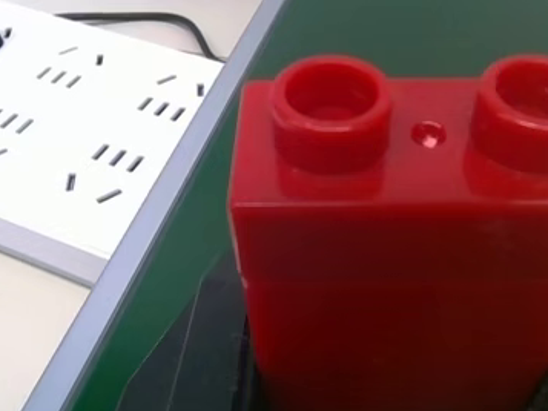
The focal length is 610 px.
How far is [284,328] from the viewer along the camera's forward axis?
0.062m

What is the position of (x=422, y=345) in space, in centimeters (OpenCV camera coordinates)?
(1.5, 1.5, 6.2)

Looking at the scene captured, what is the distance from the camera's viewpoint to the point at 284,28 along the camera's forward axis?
0.512ft

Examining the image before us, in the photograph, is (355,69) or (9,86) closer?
(355,69)

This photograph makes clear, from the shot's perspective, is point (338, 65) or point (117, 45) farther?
point (117, 45)

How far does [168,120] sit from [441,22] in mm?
94

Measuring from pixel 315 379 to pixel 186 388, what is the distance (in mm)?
14

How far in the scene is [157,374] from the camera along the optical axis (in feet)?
0.228

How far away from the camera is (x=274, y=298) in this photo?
0.197 feet

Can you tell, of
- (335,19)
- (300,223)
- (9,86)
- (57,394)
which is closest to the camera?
(300,223)

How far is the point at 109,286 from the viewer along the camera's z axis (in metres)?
0.110

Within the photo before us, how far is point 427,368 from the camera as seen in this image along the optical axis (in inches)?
2.52

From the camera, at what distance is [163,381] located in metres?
0.068

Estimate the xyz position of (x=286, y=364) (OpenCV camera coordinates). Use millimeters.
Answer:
(1, 17, 66)

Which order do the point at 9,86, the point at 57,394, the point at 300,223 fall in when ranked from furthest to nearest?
the point at 9,86
the point at 57,394
the point at 300,223

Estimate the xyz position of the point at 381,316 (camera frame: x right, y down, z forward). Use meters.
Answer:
(0.011, 0.011, 0.060)

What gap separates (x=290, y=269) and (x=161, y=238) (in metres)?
0.060

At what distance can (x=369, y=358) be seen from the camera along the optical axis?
0.063 m

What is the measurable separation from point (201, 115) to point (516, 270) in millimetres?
94

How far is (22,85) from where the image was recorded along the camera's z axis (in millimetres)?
222

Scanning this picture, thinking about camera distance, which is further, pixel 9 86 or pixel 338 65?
pixel 9 86

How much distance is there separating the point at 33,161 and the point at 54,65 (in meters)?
0.050
